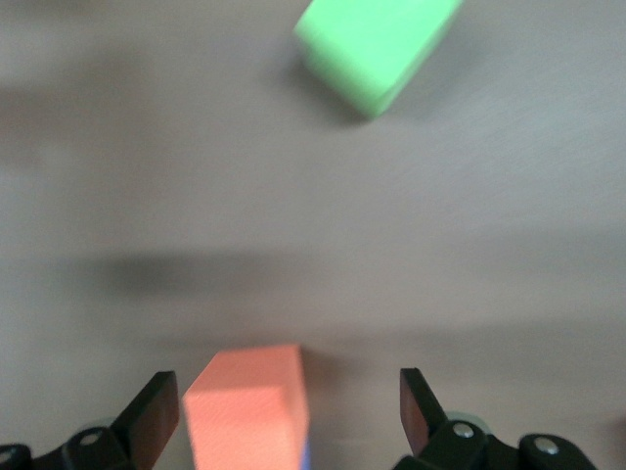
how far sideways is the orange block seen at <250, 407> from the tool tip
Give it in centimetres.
2 to the left
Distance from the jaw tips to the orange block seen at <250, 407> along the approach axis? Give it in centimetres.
3
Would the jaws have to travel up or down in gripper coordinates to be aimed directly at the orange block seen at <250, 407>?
down
